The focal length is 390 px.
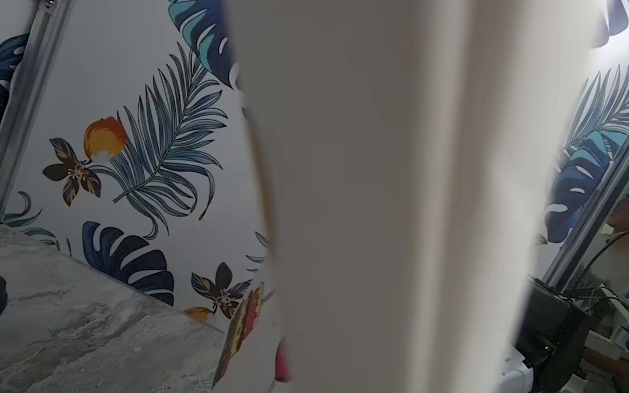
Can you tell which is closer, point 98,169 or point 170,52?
point 170,52

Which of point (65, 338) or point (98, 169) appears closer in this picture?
point (65, 338)

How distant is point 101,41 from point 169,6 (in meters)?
0.142

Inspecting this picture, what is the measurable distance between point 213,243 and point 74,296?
0.233 meters

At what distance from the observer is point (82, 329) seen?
2.076ft

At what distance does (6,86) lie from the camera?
80.0 cm

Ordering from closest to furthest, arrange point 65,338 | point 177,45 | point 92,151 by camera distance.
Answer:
1. point 65,338
2. point 177,45
3. point 92,151

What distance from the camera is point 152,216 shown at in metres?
0.832

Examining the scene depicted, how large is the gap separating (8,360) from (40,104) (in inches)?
18.69

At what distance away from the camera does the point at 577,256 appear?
69.4 cm

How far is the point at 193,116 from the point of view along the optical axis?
2.582 feet

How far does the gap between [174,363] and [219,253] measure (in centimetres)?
22.7

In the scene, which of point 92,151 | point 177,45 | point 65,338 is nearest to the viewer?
point 65,338

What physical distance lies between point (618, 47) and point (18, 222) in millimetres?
1190

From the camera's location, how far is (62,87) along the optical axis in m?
0.818

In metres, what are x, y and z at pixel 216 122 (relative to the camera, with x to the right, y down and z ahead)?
(-0.176, -0.128, 0.782)

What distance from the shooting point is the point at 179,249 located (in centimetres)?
83.4

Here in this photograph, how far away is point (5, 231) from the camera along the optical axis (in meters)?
0.772

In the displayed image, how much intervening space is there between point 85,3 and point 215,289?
1.779 ft

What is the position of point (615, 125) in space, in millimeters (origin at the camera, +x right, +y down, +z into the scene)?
(567, -127, 666)

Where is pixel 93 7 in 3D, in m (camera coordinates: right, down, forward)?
(-0.386, -0.315, 0.788)

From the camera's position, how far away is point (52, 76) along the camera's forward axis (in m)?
0.818
